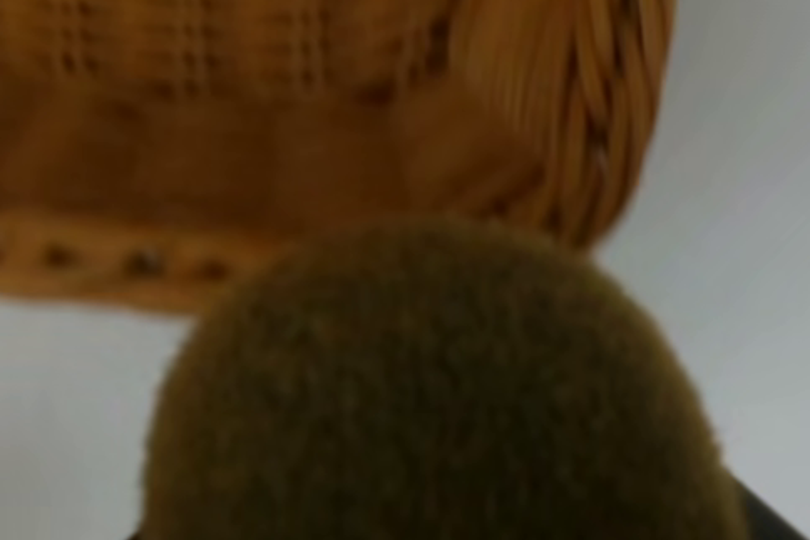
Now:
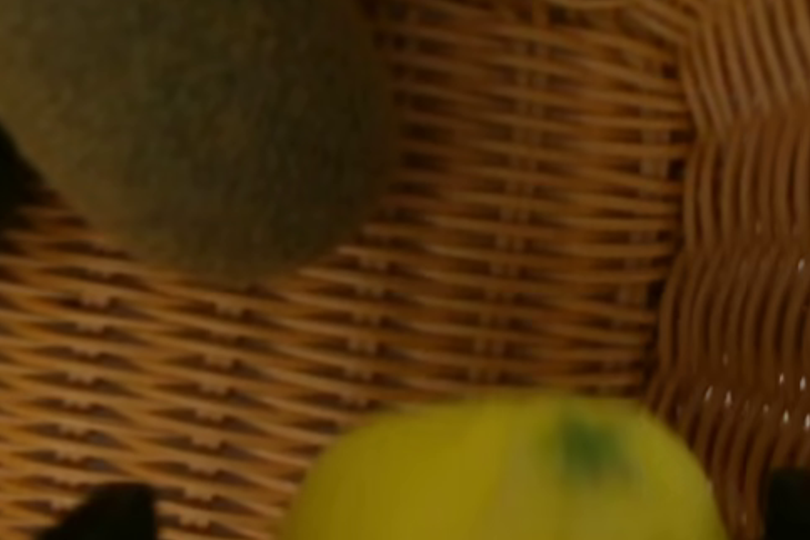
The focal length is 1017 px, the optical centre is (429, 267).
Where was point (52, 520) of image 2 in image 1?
on the gripper
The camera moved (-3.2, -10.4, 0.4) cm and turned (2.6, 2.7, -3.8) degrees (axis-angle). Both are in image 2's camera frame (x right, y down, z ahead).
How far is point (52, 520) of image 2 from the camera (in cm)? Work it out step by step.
In image 1: it moves with the camera, so can't triangulate
Depth by eye ~ 10.5 cm
